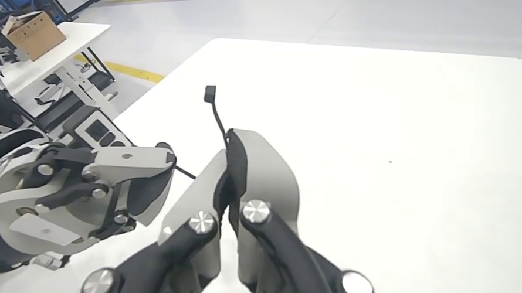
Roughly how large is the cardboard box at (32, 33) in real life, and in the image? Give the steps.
Physical size ≈ 25.4 cm
Endpoints: (19, 15), (47, 52)
Size in the image = √((47 − 19)² + (52 − 15)²) = 46 px
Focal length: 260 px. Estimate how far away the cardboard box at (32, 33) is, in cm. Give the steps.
Distance from the camera = focal length × physical size / size in the image = 260 × 25.4 / 46 = 143.6 cm
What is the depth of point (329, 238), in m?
0.287
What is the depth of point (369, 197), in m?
0.298
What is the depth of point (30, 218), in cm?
16.8
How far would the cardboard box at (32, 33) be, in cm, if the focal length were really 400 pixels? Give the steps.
Distance from the camera = focal length × physical size / size in the image = 400 × 25.4 / 46 = 220.9 cm
